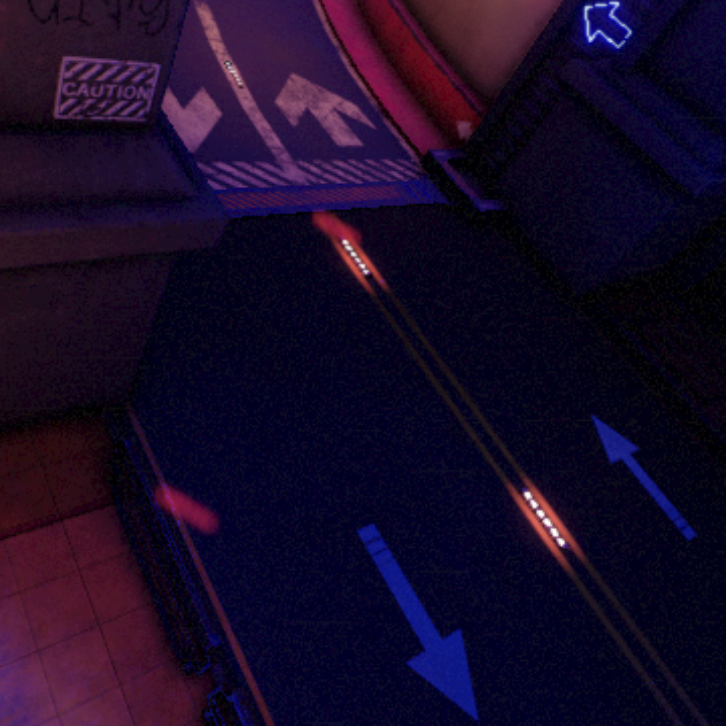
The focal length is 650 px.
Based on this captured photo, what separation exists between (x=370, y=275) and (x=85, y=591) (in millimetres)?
8828

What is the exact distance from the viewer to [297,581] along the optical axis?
9.12 m

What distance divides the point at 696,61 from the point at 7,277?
14.9m

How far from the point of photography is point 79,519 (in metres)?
7.92

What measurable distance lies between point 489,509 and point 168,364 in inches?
239

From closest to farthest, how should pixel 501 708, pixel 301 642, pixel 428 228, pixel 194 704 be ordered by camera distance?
pixel 194 704, pixel 301 642, pixel 501 708, pixel 428 228

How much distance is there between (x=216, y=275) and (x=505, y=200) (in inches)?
376

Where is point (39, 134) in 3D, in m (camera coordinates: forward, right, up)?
(5.38, -2.91, 2.05)

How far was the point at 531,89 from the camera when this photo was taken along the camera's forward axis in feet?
57.7

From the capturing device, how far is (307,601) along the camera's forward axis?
901 centimetres

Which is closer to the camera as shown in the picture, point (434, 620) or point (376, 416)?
point (434, 620)

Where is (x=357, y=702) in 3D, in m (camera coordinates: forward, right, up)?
(8.53, -0.13, -4.39)

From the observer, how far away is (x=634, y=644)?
1139 cm

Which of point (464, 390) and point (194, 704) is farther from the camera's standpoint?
point (464, 390)

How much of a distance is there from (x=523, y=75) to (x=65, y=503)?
15.5 metres

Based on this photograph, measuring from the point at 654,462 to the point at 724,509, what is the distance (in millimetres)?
1713

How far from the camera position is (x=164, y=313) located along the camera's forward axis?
35.7 feet

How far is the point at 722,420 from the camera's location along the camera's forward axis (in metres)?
16.7

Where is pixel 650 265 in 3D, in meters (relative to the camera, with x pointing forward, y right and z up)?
(18.49, 7.48, 2.64)

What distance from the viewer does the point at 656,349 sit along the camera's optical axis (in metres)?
17.2

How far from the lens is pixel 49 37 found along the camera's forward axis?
189 inches

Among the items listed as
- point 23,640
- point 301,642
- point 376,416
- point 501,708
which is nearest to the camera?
point 23,640
